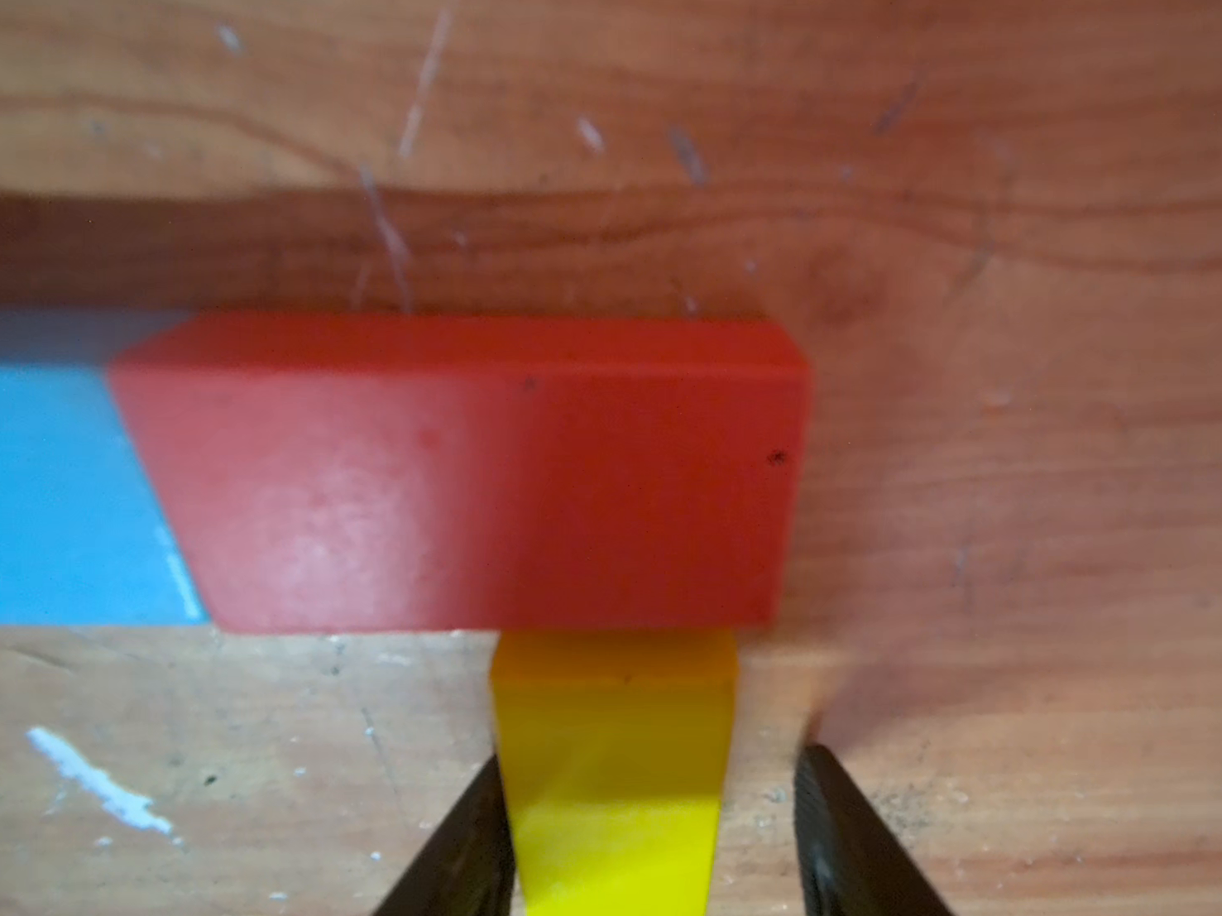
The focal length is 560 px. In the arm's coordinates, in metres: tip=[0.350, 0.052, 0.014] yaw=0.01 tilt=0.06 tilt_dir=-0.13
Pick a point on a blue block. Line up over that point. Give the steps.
Blue block: at (11, 496)
Going straight down, the gripper lands at: (665, 781)
Error right in the picture ≈ -0.062 m
Error up in the picture ≈ 0.063 m
Picture right, in the arm's axes = (cos(yaw), sin(yaw)) = (cos(0.01), sin(0.01)) = (1.000, 0.010)
Picture up, in the arm's axes = (-sin(yaw), cos(yaw)) = (-0.010, 1.000)
Move = error right · picture right + error up · picture up = -0.062 · (1.000, 0.010) + 0.063 · (-0.010, 1.000) = (-0.063, 0.062) m
Target = tip + move = (0.350, 0.052) + (-0.063, 0.062) = (0.287, 0.114) m
Distance to move = √((-0.063)² + 0.062²) = 0.088 m
Lined up before moving (within 0.02 m)? 0.088 ≥ 0.02, so no
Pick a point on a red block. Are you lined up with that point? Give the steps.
Red block: at (485, 477)
Going straight down, the gripper lands at: (665, 781)
Error right in the picture ≈ -0.018 m
Error up in the picture ≈ 0.063 m
Picture right, in the arm's axes = (cos(yaw), sin(yaw)) = (cos(0.01), sin(0.01)) = (1.000, 0.010)
Picture up, in the arm's axes = (-sin(yaw), cos(yaw)) = (-0.010, 1.000)
Move = error right · picture right + error up · picture up = -0.018 · (1.000, 0.010) + 0.063 · (-0.010, 1.000) = (-0.019, 0.063) m
Target = tip + move = (0.350, 0.052) + (-0.019, 0.063) = (0.331, 0.115) m
Distance to move = √((-0.019)² + 0.063²) = 0.066 m
Lined up (within 0.02 m)? 0.066 ≥ 0.02, so no
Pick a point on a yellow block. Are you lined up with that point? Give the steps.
Yellow block: at (615, 803)
Going straight down, the gripper lands at: (665, 781)
Error right in the picture ≈ -0.008 m
Error up in the picture ≈ 0.015 m (measured parallel to the ground, though from here the point appears below the landing spot)
Picture right, in the arm's axes = (cos(yaw), sin(yaw)) = (cos(0.01), sin(0.01)) = (1.000, 0.010)
Picture up, in the arm's axes = (-sin(yaw), cos(yaw)) = (-0.010, 1.000)
Move = error right · picture right + error up · picture up = -0.008 · (1.000, 0.010) + 0.015 · (-0.010, 1.000) = (-0.008, 0.015) m
Target = tip + move = (0.350, 0.052) + (-0.008, 0.015) = (0.342, 0.067) m
Distance to move = √((-0.008)² + 0.015²) = 0.017 m
Lined up (within 0.02 m)? 0.017 < 0.02, so yes
